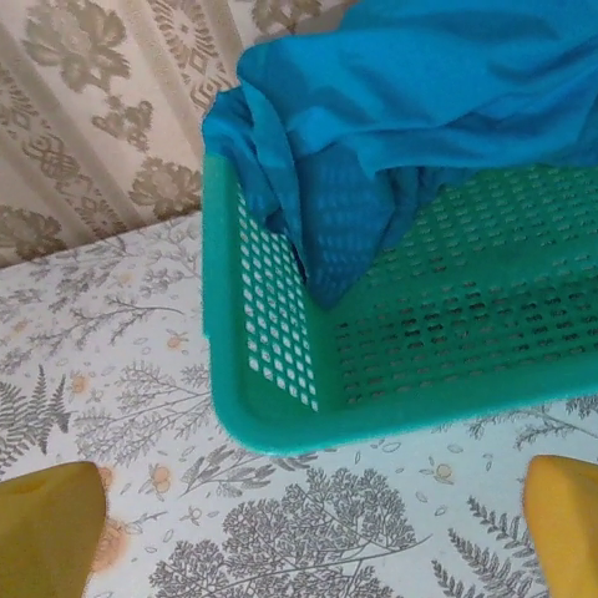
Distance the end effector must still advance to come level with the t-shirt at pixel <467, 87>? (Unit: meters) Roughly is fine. 0.21
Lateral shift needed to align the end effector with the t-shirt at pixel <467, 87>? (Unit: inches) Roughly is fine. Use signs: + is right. 3
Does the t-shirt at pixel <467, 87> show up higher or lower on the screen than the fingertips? higher
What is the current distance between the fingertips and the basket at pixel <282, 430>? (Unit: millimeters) 105
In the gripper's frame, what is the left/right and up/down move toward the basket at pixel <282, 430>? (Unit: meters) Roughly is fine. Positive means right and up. -0.01, -0.06
